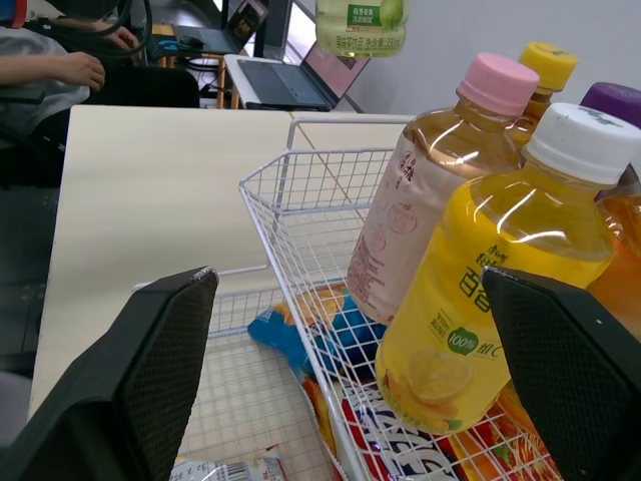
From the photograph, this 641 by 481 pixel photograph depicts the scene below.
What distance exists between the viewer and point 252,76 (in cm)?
128.0

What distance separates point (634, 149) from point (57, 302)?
45.0cm

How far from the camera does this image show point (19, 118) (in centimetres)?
97.9

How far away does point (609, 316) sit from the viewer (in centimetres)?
7.1

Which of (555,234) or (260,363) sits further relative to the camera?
(260,363)

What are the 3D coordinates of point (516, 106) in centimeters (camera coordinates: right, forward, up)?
(9.2, 18.1, 6.4)

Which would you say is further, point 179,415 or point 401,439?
point 401,439

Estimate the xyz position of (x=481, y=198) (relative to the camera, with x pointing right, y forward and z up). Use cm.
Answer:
(6.3, 15.1, 1.7)

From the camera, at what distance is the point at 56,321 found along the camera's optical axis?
36.6 cm

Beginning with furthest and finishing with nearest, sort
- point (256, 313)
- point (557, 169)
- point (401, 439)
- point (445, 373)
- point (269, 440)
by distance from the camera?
point (256, 313) > point (269, 440) > point (401, 439) > point (445, 373) > point (557, 169)

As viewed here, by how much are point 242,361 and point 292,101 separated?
0.977m

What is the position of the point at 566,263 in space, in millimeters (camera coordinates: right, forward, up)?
(86, 134, -7)

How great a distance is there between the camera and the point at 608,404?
0.061 metres

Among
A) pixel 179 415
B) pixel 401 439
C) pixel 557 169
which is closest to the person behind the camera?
pixel 179 415

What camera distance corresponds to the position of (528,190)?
14.4 cm

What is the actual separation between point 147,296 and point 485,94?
0.560ft

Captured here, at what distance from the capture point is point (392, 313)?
25.6 centimetres

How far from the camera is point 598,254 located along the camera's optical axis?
0.137 metres

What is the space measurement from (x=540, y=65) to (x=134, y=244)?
431 mm

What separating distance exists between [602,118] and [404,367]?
0.139 meters

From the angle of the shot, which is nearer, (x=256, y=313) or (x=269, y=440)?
(x=269, y=440)

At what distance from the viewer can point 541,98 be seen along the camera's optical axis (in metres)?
0.249

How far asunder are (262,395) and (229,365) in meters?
0.043
